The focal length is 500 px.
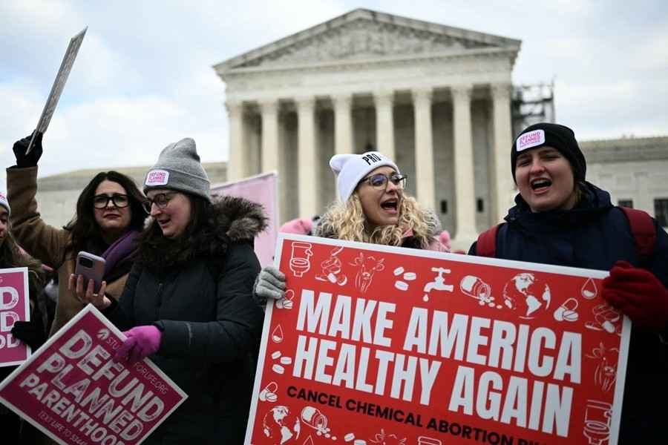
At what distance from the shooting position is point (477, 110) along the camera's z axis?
36750 millimetres

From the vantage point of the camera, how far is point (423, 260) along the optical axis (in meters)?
2.43

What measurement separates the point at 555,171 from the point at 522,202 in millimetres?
304

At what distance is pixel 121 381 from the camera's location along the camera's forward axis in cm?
252

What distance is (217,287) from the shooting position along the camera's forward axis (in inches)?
112

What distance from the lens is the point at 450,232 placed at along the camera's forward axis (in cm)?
3553

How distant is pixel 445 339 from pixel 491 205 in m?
34.7

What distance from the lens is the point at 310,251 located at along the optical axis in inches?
101

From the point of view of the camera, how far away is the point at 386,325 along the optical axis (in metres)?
2.40

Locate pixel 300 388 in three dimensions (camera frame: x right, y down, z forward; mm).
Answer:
(-164, 803, 2410)

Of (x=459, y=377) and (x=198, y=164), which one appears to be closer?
(x=459, y=377)

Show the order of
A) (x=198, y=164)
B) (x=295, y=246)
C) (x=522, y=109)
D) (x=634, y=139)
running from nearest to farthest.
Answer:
(x=295, y=246), (x=198, y=164), (x=634, y=139), (x=522, y=109)

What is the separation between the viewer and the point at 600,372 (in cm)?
214

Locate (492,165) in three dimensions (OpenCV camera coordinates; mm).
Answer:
(11013, -3998, 34594)

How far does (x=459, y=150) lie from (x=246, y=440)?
105ft

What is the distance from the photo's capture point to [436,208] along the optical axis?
35844 mm

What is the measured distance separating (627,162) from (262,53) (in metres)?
25.3

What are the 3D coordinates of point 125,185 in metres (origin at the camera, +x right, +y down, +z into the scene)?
(-1.68, -0.30, 4.02)

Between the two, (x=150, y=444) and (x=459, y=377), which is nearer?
(x=459, y=377)

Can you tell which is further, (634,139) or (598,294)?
(634,139)

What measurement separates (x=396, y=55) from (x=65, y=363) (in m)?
34.1

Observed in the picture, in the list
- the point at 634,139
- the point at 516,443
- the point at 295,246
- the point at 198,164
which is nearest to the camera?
the point at 516,443

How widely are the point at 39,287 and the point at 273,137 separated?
31.6 m
